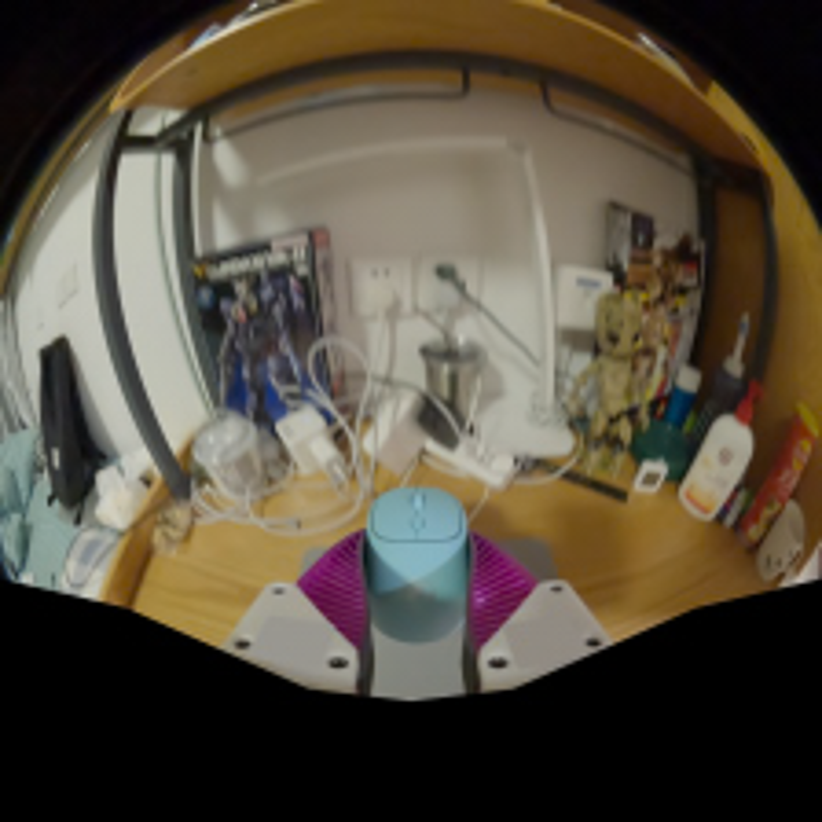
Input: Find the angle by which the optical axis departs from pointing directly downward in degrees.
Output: 57
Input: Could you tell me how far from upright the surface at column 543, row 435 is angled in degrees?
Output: 84
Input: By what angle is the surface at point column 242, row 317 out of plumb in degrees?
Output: 0
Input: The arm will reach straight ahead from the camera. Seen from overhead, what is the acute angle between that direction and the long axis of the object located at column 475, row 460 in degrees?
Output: 47
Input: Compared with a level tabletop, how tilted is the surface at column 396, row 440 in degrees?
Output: 89
